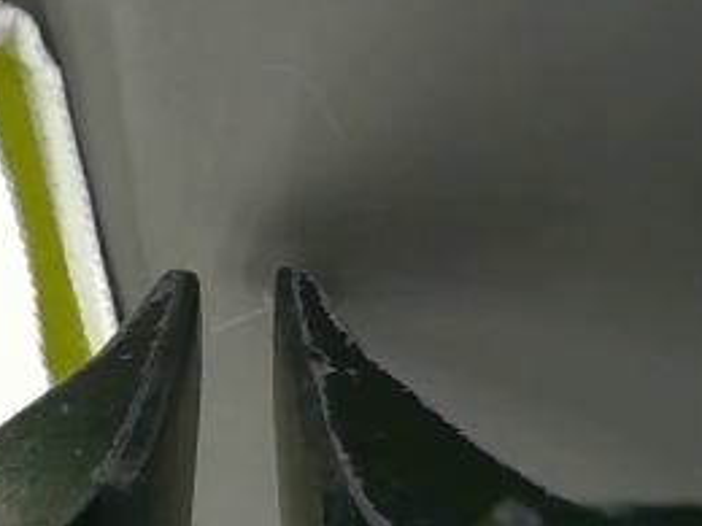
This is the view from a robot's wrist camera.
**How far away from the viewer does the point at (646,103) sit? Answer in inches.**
4.9 inches, roughly.

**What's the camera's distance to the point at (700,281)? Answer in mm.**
Estimated at 130 millimeters.

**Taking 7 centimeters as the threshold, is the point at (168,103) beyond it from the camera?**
Yes.

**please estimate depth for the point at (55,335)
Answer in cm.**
Depth: 17.0 centimeters.

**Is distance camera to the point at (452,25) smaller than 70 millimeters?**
No.

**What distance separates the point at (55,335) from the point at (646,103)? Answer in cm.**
Just about 9.9 centimeters.

